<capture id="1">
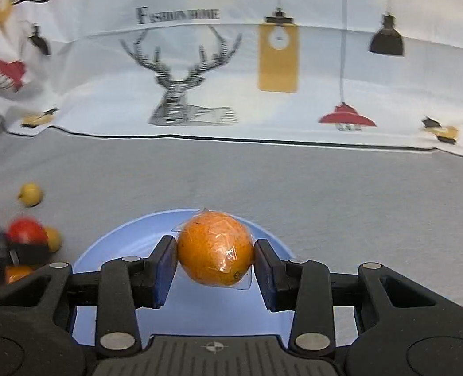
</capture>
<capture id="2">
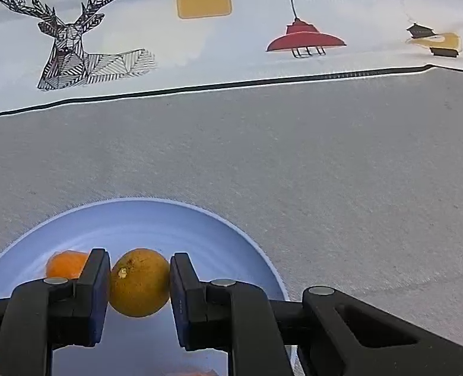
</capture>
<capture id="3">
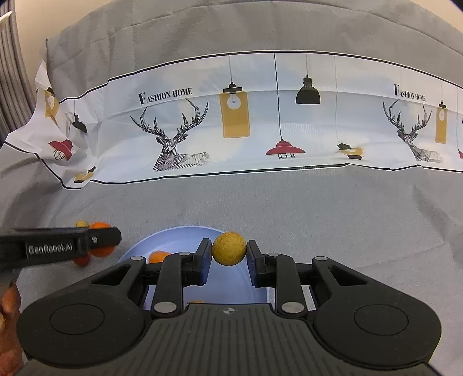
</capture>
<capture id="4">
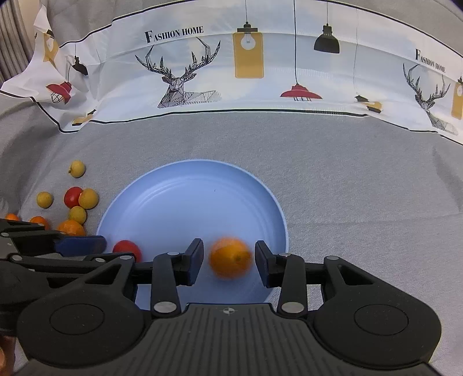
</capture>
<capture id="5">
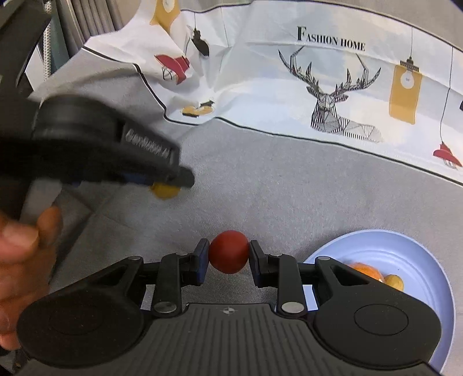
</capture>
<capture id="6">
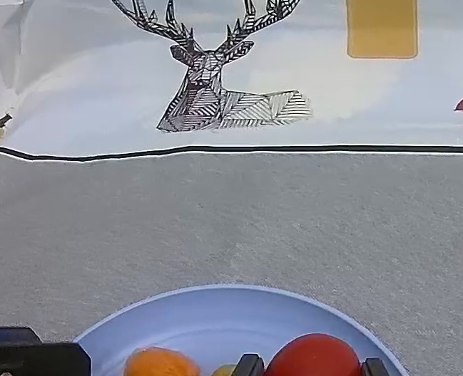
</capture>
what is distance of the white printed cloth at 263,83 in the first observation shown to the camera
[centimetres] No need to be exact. 49 centimeters
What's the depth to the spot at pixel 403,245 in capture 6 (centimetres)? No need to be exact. 29 centimeters
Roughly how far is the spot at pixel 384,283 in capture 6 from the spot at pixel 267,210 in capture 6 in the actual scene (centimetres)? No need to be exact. 9 centimeters
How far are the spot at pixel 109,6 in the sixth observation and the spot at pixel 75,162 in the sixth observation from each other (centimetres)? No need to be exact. 17 centimeters
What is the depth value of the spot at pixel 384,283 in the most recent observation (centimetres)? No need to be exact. 27 centimeters
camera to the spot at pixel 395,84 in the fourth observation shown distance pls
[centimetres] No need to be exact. 35 centimeters
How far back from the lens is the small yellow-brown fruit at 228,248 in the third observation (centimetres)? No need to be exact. 14 centimeters
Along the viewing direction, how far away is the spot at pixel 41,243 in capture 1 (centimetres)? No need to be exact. 26 centimeters
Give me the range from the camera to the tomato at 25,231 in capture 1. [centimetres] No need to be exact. 28 centimeters
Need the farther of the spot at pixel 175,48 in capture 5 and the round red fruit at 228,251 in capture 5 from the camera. The spot at pixel 175,48 in capture 5
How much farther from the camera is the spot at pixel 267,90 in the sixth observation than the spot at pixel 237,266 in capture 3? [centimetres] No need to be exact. 19 centimeters
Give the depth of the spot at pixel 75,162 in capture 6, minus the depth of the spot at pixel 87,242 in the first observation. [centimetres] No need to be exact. 12 centimeters
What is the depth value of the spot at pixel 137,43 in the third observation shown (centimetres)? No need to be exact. 37 centimeters
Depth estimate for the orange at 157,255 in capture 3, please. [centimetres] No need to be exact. 25 centimeters
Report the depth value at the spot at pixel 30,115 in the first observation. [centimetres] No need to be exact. 48 centimeters
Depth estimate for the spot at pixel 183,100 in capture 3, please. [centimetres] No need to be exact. 46 centimeters
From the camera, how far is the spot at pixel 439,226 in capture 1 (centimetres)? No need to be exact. 29 centimeters
